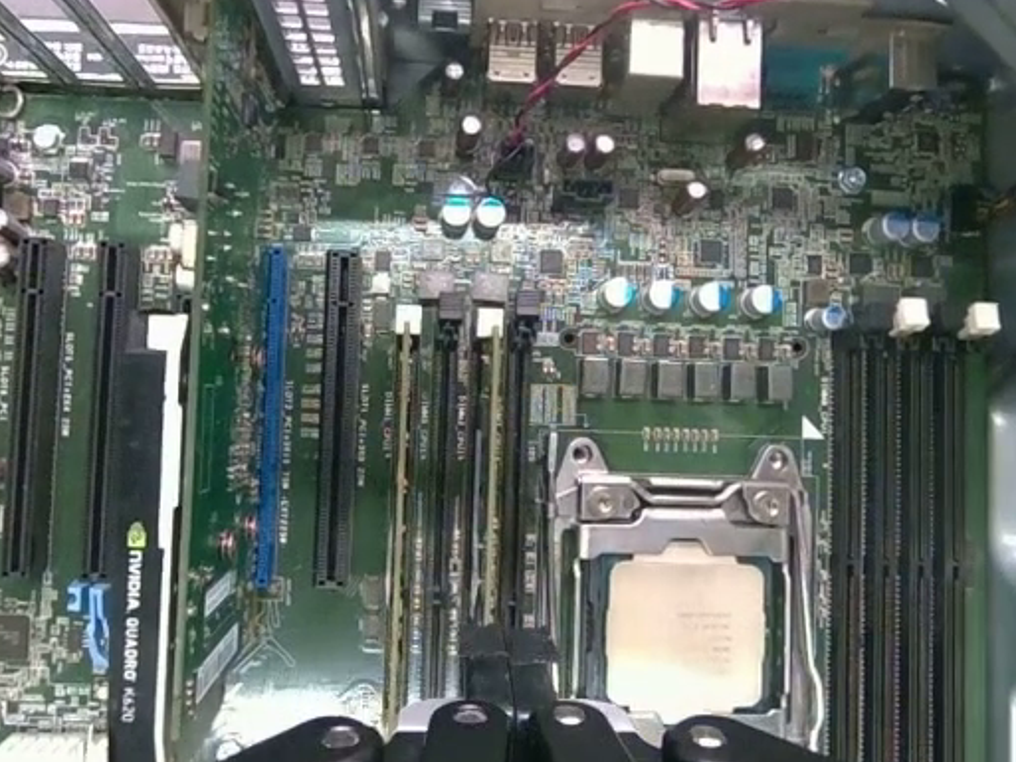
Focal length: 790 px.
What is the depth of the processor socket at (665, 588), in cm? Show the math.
Actual size ≈ 7.2 cm
Endpoints: (551, 588), (809, 588)
Size in pixels = 809 − 551 = 258 px
Distance from the camera = focal length × actual size ÷ size in pixels = 790 × 7.2 ÷ 258 = 22.0 cm
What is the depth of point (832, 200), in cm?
22.8
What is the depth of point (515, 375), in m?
0.218
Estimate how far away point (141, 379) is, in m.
0.147
